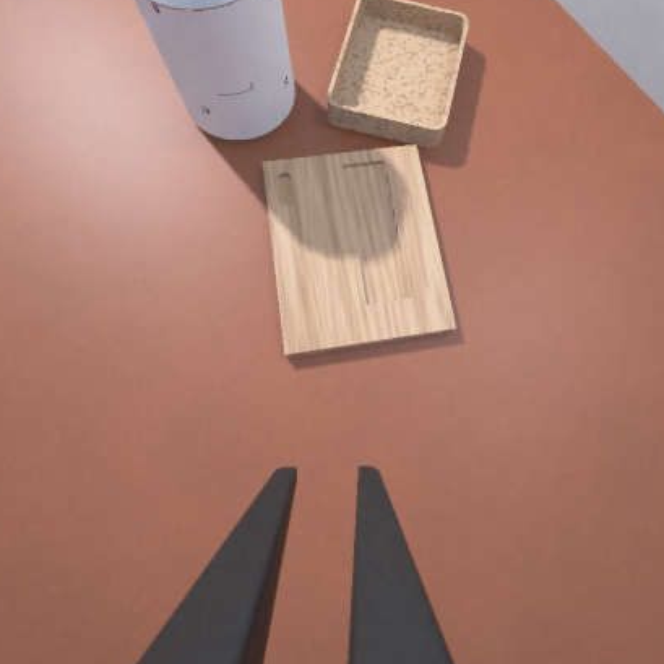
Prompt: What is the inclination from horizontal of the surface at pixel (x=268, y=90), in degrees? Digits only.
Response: 90

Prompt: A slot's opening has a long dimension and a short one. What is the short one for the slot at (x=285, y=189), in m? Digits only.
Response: 0.008

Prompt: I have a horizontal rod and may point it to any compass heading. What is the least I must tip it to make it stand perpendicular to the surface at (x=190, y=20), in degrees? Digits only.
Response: 0

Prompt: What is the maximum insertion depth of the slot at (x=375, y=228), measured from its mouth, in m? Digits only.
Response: 0.004

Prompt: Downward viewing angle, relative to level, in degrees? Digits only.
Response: 77

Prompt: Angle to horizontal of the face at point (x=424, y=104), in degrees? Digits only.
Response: 0

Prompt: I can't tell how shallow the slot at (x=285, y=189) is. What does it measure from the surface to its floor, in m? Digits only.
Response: 0.004

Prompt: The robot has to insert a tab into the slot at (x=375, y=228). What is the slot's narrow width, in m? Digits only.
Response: 0.027

